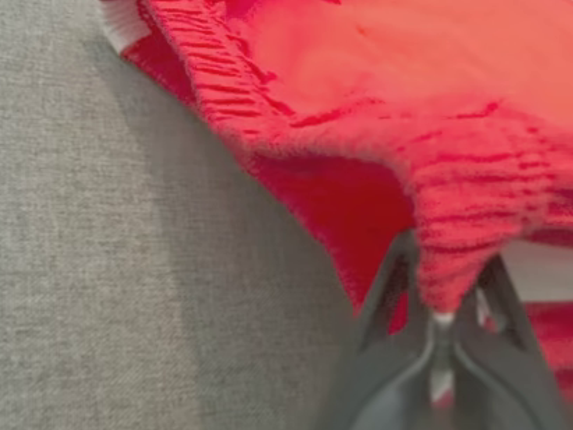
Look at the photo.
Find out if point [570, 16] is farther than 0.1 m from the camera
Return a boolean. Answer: True
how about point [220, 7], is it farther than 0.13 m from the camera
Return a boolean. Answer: True
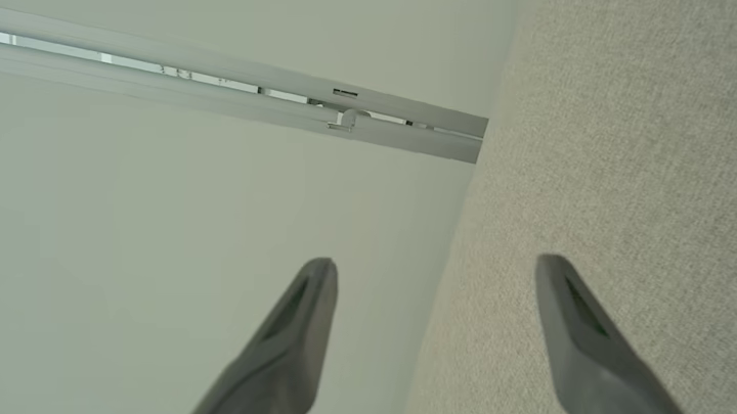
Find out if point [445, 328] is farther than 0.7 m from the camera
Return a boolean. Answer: False
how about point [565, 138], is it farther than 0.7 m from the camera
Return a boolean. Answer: False
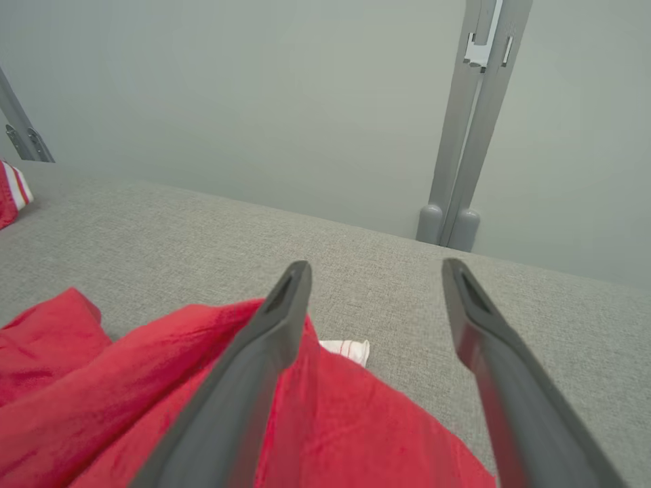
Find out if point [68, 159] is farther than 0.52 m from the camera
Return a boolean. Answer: True
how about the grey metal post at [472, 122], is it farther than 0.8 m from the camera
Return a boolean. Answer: False
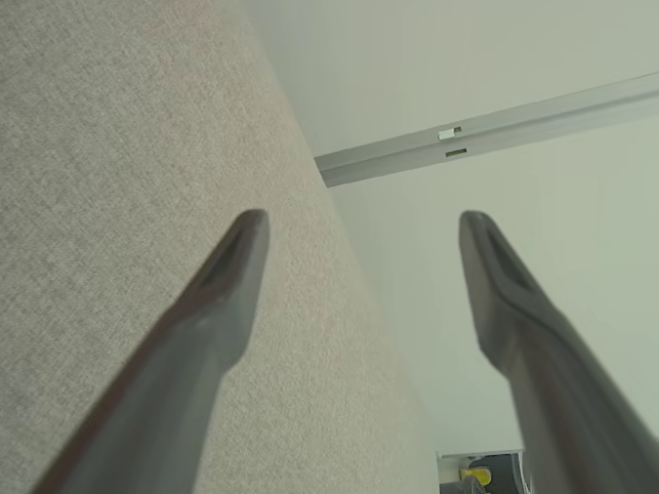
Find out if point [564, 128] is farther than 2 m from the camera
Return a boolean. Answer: False
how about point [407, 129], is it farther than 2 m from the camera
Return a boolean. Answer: False
